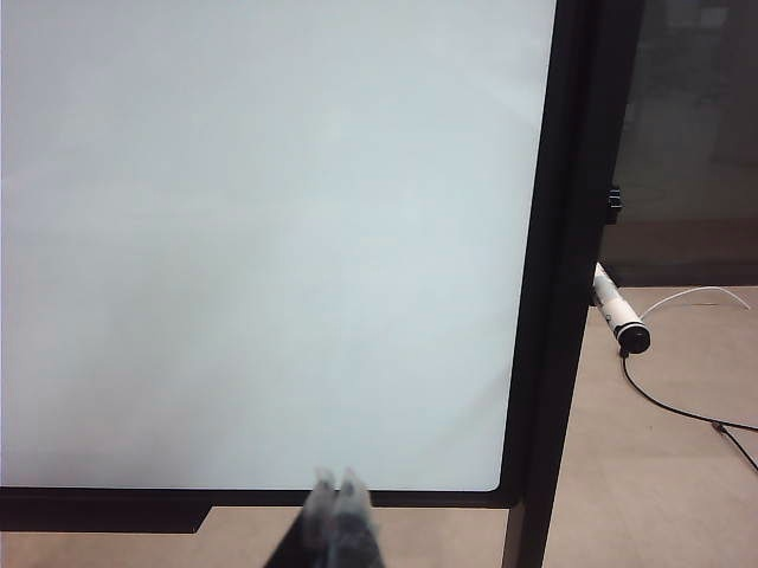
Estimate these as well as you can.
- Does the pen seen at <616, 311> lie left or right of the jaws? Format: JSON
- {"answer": "right"}
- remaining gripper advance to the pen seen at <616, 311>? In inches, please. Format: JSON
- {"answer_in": 7.2}
